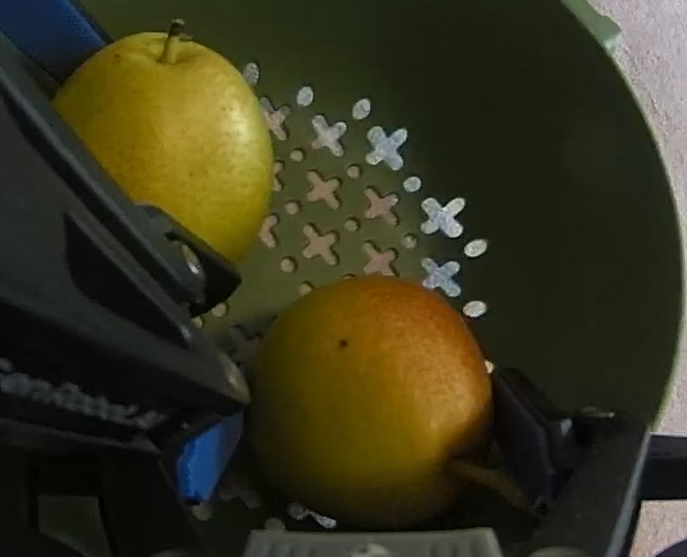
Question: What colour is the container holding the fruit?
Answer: The container is dark green.

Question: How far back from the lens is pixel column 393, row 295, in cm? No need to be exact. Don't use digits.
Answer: thirteen centimetres

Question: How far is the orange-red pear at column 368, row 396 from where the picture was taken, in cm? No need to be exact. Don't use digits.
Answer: twelve centimetres

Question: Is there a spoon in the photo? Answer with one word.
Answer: No

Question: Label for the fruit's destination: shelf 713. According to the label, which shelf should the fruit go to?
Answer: The fruit should go to shelf 713.

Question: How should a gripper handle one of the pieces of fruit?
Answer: Grip it gently around its sides so that the skin isn't bruised.

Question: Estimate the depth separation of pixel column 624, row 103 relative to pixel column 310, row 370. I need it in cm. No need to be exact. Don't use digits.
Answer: three centimetres

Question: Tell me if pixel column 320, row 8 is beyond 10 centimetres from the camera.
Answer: yes

